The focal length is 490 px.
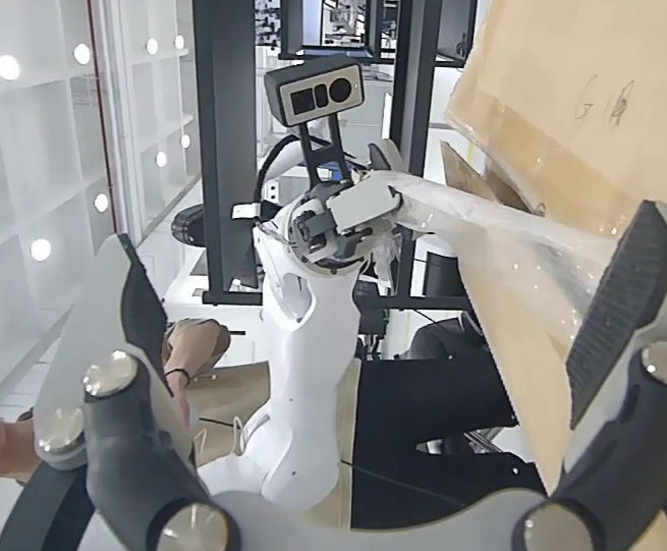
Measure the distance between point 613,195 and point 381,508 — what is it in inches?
32.70

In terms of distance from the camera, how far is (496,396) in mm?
910

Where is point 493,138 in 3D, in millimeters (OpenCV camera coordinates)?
(80, -67, 242)

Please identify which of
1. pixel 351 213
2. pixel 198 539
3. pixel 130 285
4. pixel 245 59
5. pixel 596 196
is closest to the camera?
pixel 198 539

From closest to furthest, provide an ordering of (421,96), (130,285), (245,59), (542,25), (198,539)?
(198,539), (130,285), (542,25), (421,96), (245,59)

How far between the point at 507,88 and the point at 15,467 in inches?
42.41

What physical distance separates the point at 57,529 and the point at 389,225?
0.268m

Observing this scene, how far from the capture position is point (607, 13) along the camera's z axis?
0.478ft

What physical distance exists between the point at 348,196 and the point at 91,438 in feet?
0.821

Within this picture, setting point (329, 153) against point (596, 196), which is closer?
point (596, 196)

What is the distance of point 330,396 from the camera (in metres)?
0.538

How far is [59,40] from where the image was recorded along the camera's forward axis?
4611 mm

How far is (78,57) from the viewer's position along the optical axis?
4790mm

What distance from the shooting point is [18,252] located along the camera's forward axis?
4.790 m

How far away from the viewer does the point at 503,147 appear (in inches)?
8.99

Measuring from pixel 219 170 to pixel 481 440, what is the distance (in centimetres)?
67.7

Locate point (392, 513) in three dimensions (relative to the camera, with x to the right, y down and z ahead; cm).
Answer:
(9.5, 38.3, 86.4)

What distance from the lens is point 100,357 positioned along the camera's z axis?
0.307 feet

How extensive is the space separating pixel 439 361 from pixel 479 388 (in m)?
0.090

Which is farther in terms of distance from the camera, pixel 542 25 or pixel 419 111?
pixel 419 111

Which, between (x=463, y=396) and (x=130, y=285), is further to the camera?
(x=463, y=396)

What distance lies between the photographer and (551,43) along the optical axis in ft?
0.620

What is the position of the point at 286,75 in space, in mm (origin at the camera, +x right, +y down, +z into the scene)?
(-35, -131, 328)
